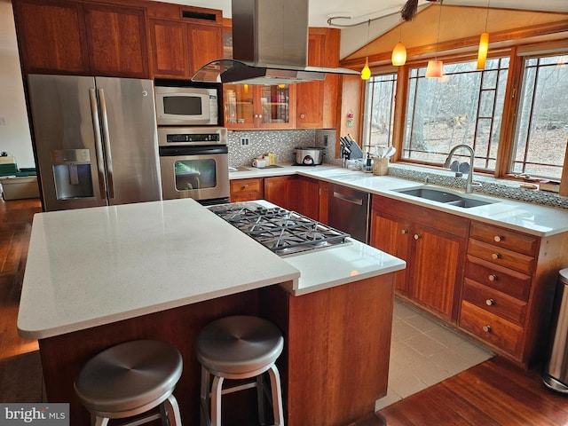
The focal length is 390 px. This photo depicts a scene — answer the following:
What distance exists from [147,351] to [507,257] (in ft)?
6.75

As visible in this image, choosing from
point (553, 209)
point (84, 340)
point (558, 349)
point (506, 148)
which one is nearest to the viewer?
point (84, 340)

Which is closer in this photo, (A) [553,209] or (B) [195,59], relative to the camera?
(A) [553,209]

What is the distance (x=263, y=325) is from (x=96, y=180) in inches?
90.4

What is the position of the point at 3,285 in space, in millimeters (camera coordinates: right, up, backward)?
(-2539, -654, -3510)

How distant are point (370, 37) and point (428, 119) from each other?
1009mm

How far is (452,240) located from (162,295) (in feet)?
6.85

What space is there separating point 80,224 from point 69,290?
89 centimetres

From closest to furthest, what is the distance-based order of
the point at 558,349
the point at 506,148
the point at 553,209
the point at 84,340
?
the point at 84,340
the point at 558,349
the point at 553,209
the point at 506,148

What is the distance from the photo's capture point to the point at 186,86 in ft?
11.9

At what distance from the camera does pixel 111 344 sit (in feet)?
4.98

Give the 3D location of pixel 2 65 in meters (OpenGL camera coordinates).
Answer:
(-5.40, 2.83, -7.44)

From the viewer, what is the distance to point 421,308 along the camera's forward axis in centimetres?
300

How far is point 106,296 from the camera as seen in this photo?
1244 millimetres

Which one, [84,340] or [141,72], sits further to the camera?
[141,72]

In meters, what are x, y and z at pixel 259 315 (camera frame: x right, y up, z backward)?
(-0.11, -0.48, -1.82)

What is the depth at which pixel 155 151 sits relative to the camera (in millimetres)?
3355

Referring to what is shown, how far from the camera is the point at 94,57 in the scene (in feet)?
10.2

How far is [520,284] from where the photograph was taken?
7.45 feet

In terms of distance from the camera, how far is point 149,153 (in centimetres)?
334

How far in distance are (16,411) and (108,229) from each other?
86 centimetres

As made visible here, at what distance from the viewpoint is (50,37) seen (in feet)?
9.75

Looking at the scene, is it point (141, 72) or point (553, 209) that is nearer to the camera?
point (553, 209)
